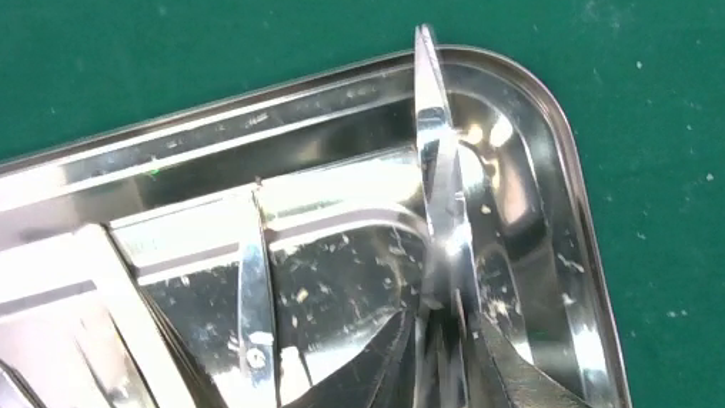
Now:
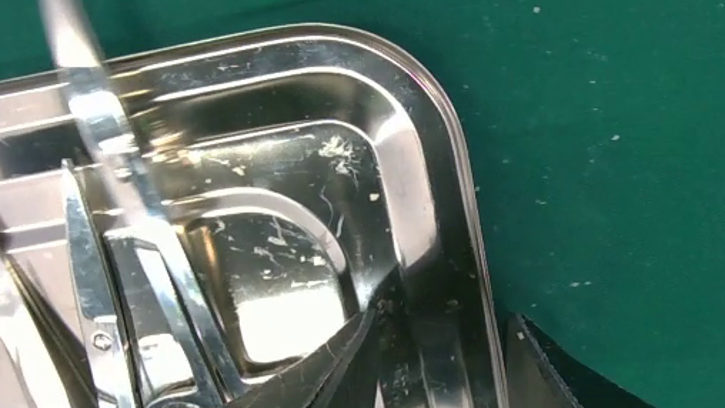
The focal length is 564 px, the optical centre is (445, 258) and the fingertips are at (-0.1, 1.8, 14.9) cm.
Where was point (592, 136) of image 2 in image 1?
[688, 175]
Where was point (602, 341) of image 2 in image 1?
[698, 369]
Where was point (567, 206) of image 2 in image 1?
[665, 239]
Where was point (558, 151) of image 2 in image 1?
[657, 190]
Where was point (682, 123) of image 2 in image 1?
out of view
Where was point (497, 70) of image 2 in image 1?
[604, 117]
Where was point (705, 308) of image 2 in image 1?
out of view
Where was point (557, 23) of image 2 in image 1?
[657, 76]
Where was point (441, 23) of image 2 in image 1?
[555, 76]
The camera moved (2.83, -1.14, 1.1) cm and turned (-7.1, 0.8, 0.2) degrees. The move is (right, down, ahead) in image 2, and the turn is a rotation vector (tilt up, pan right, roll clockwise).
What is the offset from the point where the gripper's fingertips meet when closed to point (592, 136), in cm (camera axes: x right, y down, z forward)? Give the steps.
In image 1: (688, 175)
Lens distortion: small
Corrected for the turn = (688, 175) rotated by (7.1, -0.8, -0.2) degrees = (685, 102)
Shift in x = 685 - 592 = 93 px
Pixels from centre = 685 - 445 = 240 px
Depth = (focal length · move right - pixels from centre · move ahead) / shift = (564 · 2.83 - 240 · 1.1) / 93 = (1596.12 - 264) / 93 = 1332.12 / 93 = 14.3 cm
Right of the camera = (x - centre x) · depth / focal length = (592 - 445) · 14.3 / 564 = 3.7 cm
Down from the camera = (y - centre y) · depth / focal length = (136 - 258) · 14.3 / 564 = -3.1 cm
Offset = (right, down, depth) - fingertips = (3.7, -3.1, 14.3) - (-0.1, 1.8, 14.9) = (3.8, -4.9, -0.6) cm
Between the fingers? no
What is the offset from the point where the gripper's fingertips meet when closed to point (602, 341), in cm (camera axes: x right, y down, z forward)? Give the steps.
In image 1: (698, 369)
Lens distortion: small
Corrected for the turn = (698, 369) rotated by (7.1, -0.8, -0.2) degrees = (685, 296)
Shift in x = 685 - 602 = 83 px
Pixels from centre = 685 - 445 = 240 px
Depth = (focal length · move right - pixels from centre · move ahead) / shift = (564 · 2.83 - 240 · 1.1) / 83 = (1596.12 - 264) / 83 = 1332.12 / 83 = 16.0 cm
Right of the camera = (x - centre x) · depth / focal length = (602 - 445) · 16.0 / 564 = 4.5 cm
Down from the camera = (y - centre y) · depth / focal length = (341 - 258) · 16.0 / 564 = 2.4 cm
Offset = (right, down, depth) - fingertips = (4.5, 2.4, 16.0) - (-0.1, 1.8, 14.9) = (4.6, 0.6, 1.1) cm
Between the fingers? maybe
